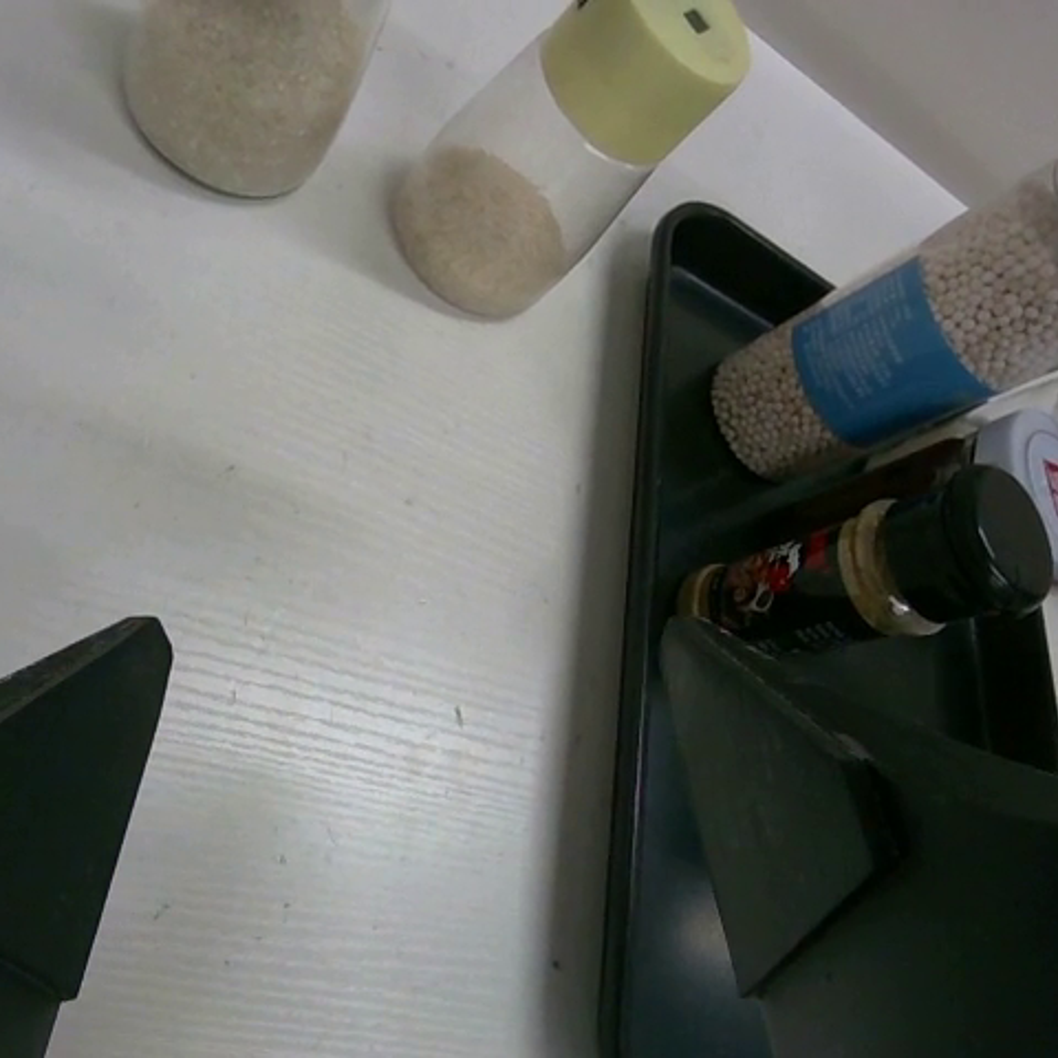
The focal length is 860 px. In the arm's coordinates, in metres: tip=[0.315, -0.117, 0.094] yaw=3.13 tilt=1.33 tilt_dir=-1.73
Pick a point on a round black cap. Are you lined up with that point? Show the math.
Round black cap: at (966, 545)
Spot straight below the gripper: (244, 720)
Error right in the image ≈ 0.149 m
Error up in the image ≈ 0.042 m
Image right, in the arm's axes = (cos(yaw), sin(yaw)) = (cos(3.13), sin(3.13)) = (-1.000, 0.012)
Image up, in the arm's axes = (-sin(yaw), cos(yaw)) = (-0.012, -1.000)
Move = error right · image right + error up · image up = 0.149 · (-1.000, 0.012) + 0.042 · (-0.012, -1.000) = (-0.150, -0.040) m
Goal = tip + move = (0.315, -0.117) + (-0.150, -0.040) = (0.165, -0.157) m
Length of the move = √((-0.150)² + (-0.040)²) = 0.155 m
Lined up (within 0.02 m)? 0.155 ≥ 0.02, so no
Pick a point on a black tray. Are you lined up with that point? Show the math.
Black tray: at (975, 682)
Spot straight below the gripper: (244, 720)
Error right in the image ≈ 0.337 m
Error up in the image ≈ 0.051 m
Image right, in the arm's axes = (cos(yaw), sin(yaw)) = (cos(3.13), sin(3.13)) = (-1.000, 0.012)
Image up, in the arm's axes = (-sin(yaw), cos(yaw)) = (-0.012, -1.000)
Move = error right · image right + error up · image up = 0.337 · (-1.000, 0.012) + 0.051 · (-0.012, -1.000) = (-0.338, -0.047) m
Goal = tip + move = (0.315, -0.117) + (-0.338, -0.047) = (-0.023, -0.164) m
Length of the move = √((-0.338)² + (-0.047)²) = 0.341 m
Lined up (within 0.02 m)? 0.341 ≥ 0.02, so no
